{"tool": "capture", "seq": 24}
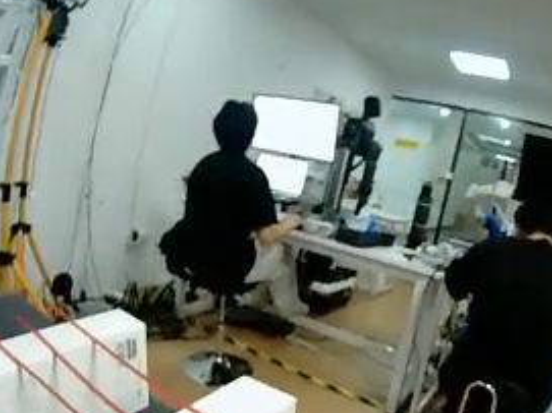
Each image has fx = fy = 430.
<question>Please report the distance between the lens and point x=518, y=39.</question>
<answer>3.16m</answer>
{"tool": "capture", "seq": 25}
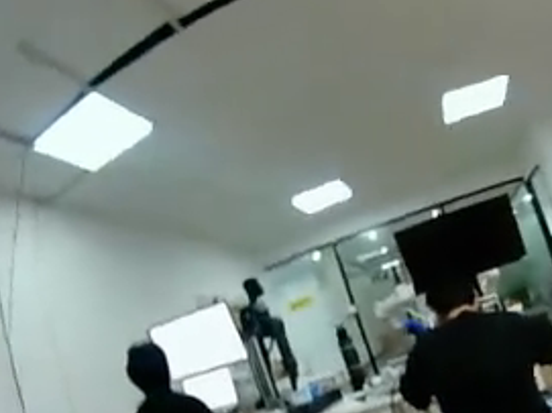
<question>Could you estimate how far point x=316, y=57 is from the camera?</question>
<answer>2.55m</answer>
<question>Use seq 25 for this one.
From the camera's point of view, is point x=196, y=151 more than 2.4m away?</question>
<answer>Yes</answer>
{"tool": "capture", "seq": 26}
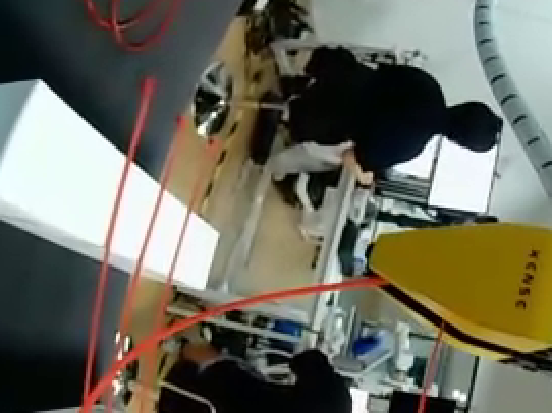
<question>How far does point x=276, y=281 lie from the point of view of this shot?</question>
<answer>3.70m</answer>
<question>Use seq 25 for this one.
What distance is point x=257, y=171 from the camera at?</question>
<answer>3.89m</answer>
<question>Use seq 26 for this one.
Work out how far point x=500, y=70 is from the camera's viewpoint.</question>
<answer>0.13m</answer>
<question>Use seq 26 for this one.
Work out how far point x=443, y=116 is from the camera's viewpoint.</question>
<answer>1.65m</answer>
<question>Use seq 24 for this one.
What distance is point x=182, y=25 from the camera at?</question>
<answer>2.96m</answer>
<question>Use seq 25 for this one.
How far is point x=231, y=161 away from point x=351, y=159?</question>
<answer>1.24m</answer>
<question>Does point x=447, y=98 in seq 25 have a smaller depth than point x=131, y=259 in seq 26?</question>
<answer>No</answer>
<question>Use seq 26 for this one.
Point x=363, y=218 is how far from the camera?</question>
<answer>2.02m</answer>
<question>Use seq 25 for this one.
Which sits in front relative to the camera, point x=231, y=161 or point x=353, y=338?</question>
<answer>Point x=231, y=161</answer>
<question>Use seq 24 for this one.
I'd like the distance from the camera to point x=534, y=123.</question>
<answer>4.66m</answer>
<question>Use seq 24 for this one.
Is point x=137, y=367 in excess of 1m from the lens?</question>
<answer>No</answer>
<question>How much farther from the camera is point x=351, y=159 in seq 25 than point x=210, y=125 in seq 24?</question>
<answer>0.69m</answer>
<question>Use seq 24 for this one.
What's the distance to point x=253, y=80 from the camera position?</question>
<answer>3.74m</answer>
